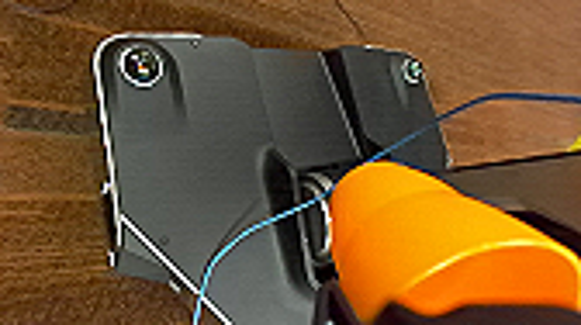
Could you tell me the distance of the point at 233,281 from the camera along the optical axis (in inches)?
15.82

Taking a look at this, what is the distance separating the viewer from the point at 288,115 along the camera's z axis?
1.818ft

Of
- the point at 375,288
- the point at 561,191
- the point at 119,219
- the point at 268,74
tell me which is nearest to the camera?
the point at 375,288

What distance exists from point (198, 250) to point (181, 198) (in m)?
0.070

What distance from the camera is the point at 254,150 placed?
1.526 feet

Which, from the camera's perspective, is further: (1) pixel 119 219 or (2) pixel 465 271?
(1) pixel 119 219

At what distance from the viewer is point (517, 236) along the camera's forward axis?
11.9 cm

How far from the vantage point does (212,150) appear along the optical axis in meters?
0.440

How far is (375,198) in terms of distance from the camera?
16.5cm

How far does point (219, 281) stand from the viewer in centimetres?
39.5

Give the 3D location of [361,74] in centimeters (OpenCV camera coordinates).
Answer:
(14.0, -17.4, 61.6)

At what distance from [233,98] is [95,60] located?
18.2 cm

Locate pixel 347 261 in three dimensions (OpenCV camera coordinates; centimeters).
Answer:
(2.8, 4.9, 15.6)

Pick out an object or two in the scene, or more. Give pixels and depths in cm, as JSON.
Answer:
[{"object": "glossy orange bowl", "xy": [437, 247], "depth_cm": 12.3}]

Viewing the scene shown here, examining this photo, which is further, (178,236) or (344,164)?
(344,164)

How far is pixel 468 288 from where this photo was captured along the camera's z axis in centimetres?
15.8

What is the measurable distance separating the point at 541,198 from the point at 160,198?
386 mm

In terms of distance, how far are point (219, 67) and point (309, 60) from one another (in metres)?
0.213
